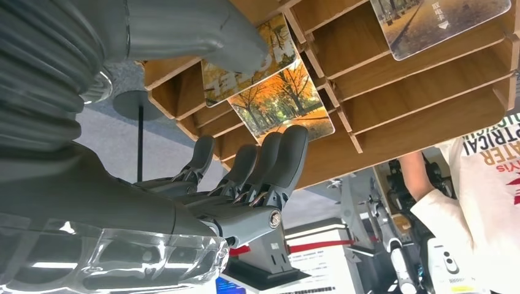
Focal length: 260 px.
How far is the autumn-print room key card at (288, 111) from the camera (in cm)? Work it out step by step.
Actual size: about 5.1 cm
Endpoints: (252, 133), (317, 94)
Size in pixels = sqrt((317 - 252)^2 + (133 - 94)^2) = 76 px
Distance = focal length * actual size / size in pixels = 260 * 5.1 / 76 = 17.4 cm
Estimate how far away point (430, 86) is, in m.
0.18
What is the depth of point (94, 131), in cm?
154.0
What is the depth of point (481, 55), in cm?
17.1
